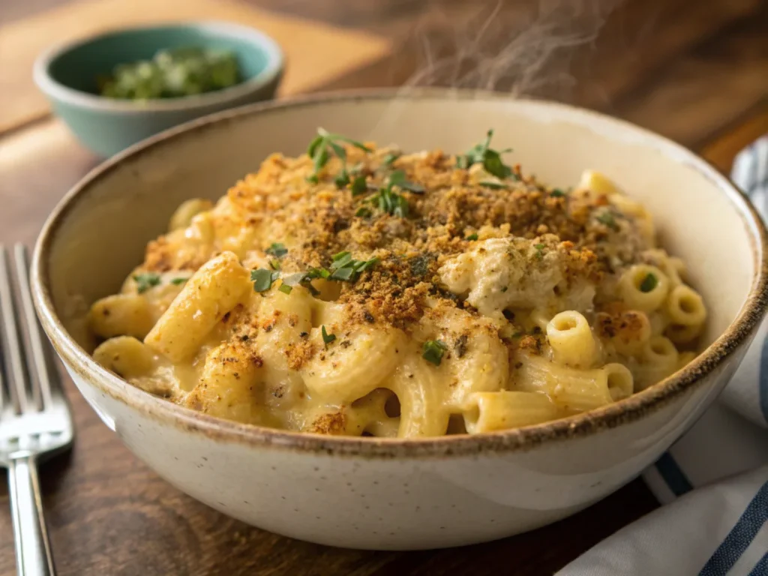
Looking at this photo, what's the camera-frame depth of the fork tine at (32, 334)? Approximately 318 mm.
